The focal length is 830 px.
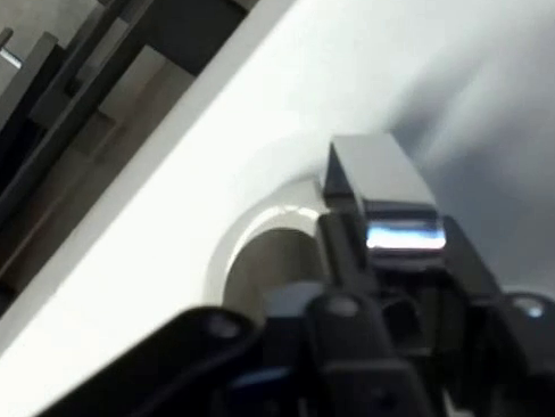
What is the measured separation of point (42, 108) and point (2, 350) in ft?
1.139

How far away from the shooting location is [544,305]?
0.435 ft

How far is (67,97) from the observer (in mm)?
585

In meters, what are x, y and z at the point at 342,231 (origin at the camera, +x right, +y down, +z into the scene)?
(0.012, 0.004, 0.159)

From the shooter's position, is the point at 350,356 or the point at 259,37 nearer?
the point at 350,356

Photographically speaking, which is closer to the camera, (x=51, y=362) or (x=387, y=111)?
(x=387, y=111)

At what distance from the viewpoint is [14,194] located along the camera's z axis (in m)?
0.386

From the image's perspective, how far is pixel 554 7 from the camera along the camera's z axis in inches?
8.49

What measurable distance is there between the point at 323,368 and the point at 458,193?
14.5 cm

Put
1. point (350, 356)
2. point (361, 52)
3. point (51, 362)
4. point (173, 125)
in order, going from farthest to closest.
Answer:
point (51, 362)
point (173, 125)
point (361, 52)
point (350, 356)

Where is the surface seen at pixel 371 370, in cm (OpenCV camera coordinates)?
(1.2, 2.0, 10.6)

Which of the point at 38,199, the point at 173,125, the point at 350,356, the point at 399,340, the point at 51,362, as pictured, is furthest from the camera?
the point at 38,199

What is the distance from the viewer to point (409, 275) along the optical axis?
15.3 cm

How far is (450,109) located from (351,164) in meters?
0.057

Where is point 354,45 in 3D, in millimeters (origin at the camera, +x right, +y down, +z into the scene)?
(20, -43, 221)

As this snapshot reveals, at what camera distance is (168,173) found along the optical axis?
24.1cm

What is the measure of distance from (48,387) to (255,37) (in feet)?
0.463

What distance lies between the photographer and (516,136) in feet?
0.770

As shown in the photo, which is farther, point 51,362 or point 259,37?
point 51,362

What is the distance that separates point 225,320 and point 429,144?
13.0 centimetres

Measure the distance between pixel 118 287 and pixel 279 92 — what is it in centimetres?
8.3

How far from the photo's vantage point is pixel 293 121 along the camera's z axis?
0.762 feet

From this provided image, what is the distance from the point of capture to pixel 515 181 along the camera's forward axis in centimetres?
24.3
